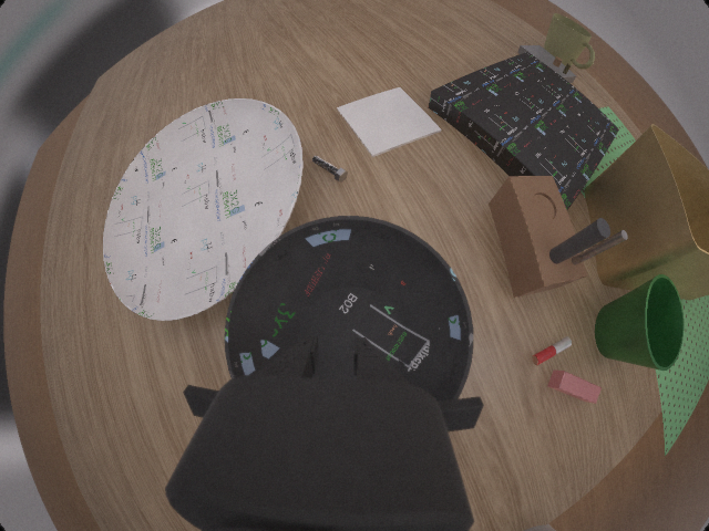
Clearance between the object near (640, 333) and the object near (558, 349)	4.2 cm
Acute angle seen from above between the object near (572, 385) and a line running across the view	27 degrees
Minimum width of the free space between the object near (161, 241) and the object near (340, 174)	1.7 cm
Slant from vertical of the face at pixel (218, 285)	65 degrees
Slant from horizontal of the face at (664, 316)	80 degrees
